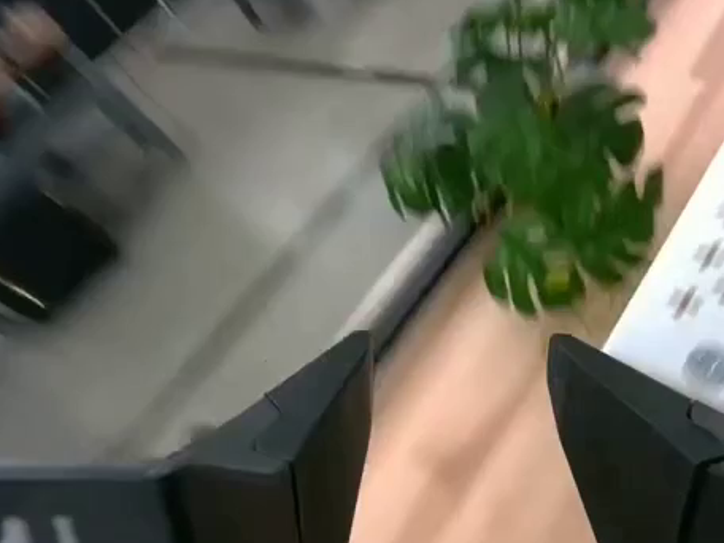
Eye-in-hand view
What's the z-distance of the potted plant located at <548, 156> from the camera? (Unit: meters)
It's about 0.247m away.

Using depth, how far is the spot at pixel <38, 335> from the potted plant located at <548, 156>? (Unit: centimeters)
My estimate is 281.6cm.

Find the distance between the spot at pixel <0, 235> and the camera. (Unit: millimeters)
I'd say 2230mm.

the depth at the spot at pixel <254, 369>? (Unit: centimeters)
Estimated at 168.8cm.

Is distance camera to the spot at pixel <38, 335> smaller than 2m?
No

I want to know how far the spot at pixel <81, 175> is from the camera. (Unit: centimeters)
Somewhere near 273.4cm.

